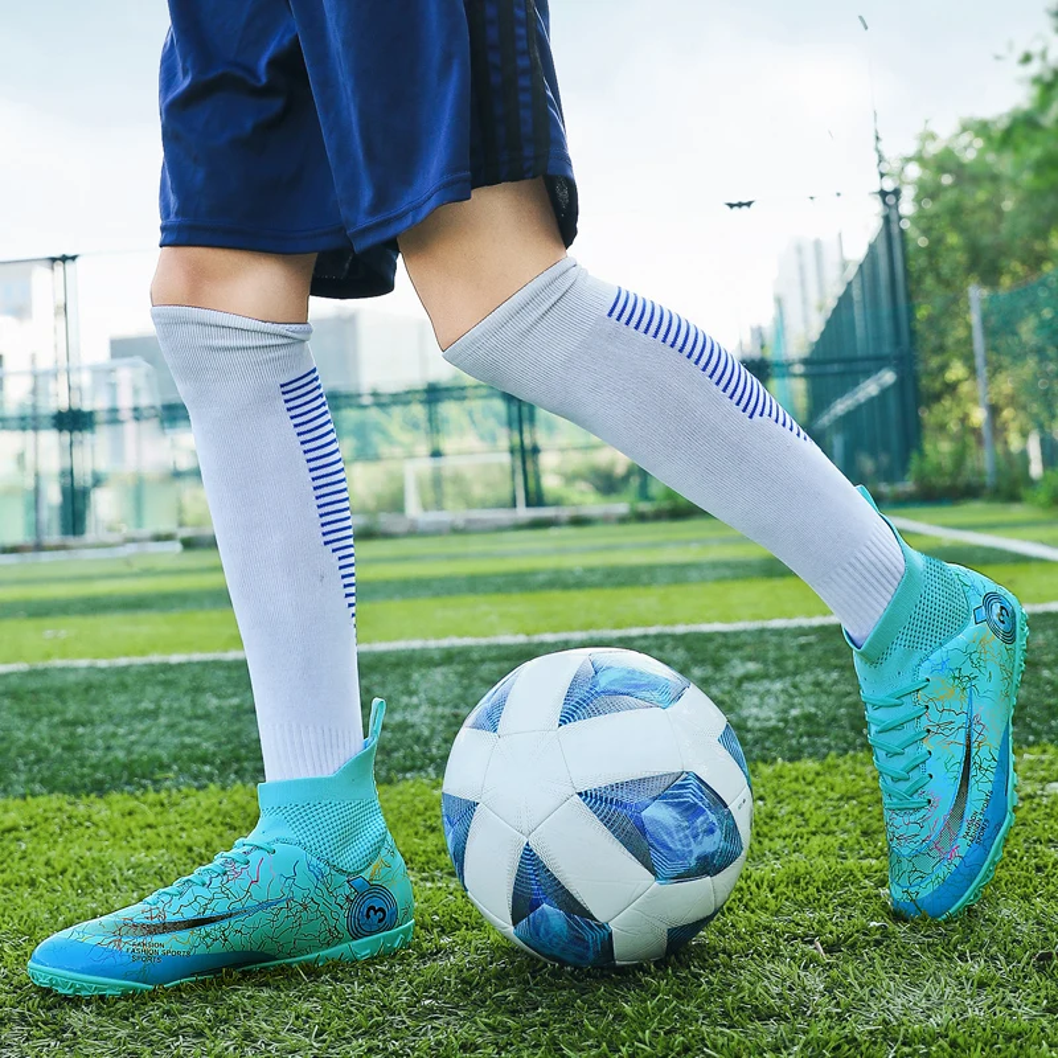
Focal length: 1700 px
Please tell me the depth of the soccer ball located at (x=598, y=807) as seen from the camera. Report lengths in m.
1.145

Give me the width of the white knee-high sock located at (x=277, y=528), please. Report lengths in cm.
9.9

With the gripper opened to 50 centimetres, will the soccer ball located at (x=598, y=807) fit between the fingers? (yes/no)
Yes

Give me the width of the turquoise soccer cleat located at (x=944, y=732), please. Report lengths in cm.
9.8

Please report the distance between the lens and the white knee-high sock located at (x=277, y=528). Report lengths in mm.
1259

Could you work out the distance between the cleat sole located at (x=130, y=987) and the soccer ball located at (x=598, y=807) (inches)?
13.7

